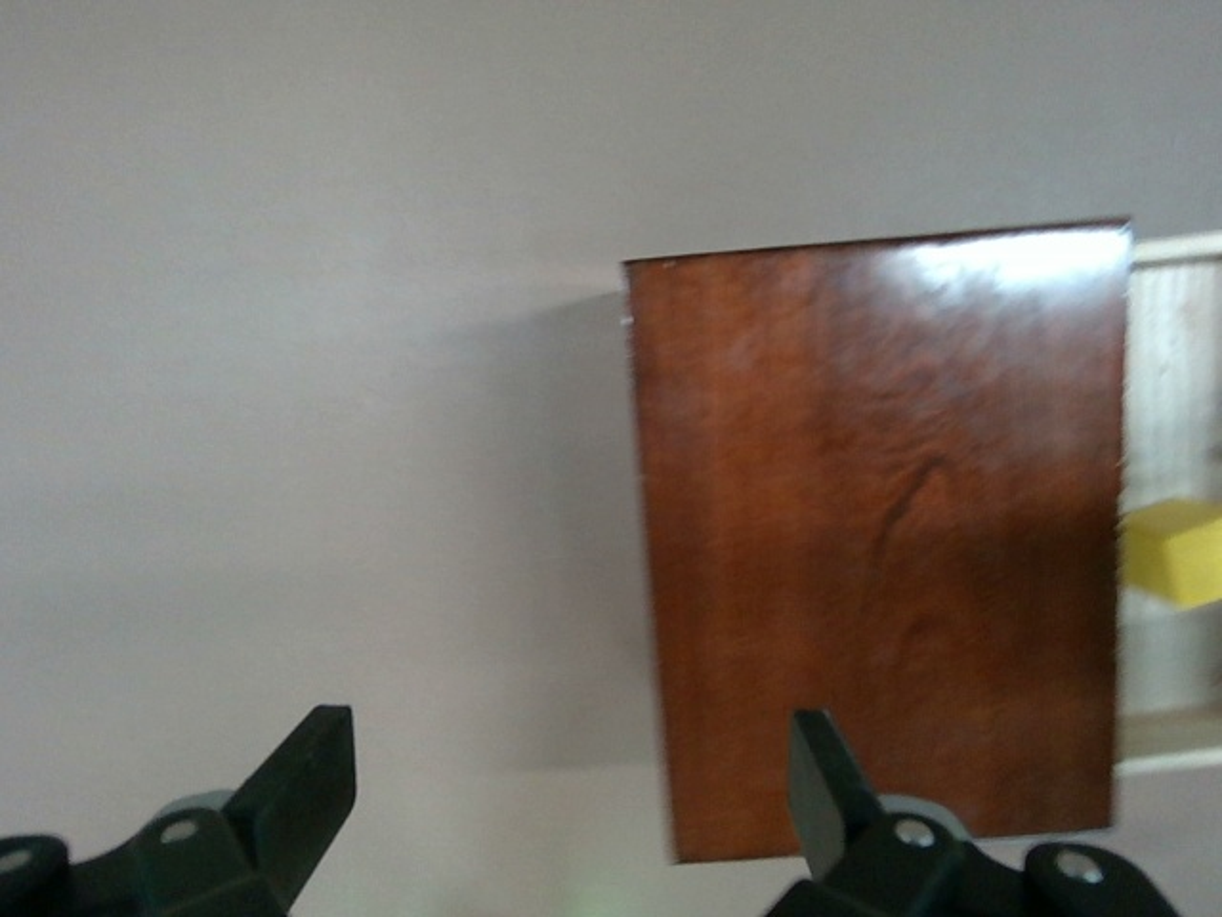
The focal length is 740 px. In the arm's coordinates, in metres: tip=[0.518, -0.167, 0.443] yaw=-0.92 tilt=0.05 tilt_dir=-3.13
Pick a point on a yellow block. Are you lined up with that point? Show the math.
Yellow block: at (1173, 535)
Going straight down, the gripper lands at: (620, 472)
Offset right in the image ≈ 0.335 m
Offset up in the image ≈ -0.021 m
Image right, in the arm's axes = (cos(yaw), sin(yaw)) = (cos(-0.92), sin(-0.92)) = (0.606, -0.796)
Image up, in the arm's axes = (-sin(yaw), cos(yaw)) = (0.796, 0.606)
Move = offset right × image right + offset up × image up = 0.335 × (0.606, -0.796) + (-0.021) × (0.796, 0.606) = (0.186, -0.279) m
Target = tip + move = (0.518, -0.167) + (0.186, -0.279) = (0.704, -0.446) m
Length of the move = √(0.186² + (-0.279)²) = 0.335 m
Lined up (within 0.02 m)? 0.335 ≥ 0.02, so no
